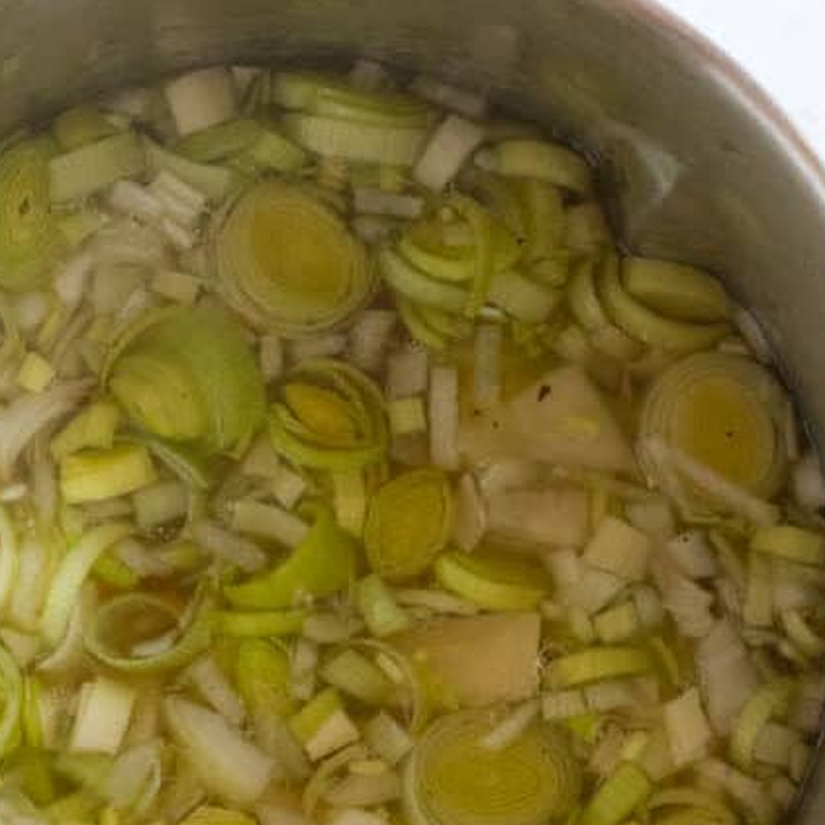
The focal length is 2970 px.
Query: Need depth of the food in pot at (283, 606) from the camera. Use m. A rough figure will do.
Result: Approx. 0.39 m.
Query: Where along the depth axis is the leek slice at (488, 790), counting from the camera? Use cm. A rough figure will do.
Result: Approx. 39 cm.
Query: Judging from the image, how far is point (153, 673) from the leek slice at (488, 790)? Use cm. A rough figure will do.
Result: Approx. 5 cm.
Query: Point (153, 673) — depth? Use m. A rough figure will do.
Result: Approx. 0.39 m.
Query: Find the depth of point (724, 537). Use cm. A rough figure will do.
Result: Approx. 39 cm.
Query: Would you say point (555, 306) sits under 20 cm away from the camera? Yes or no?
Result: No.
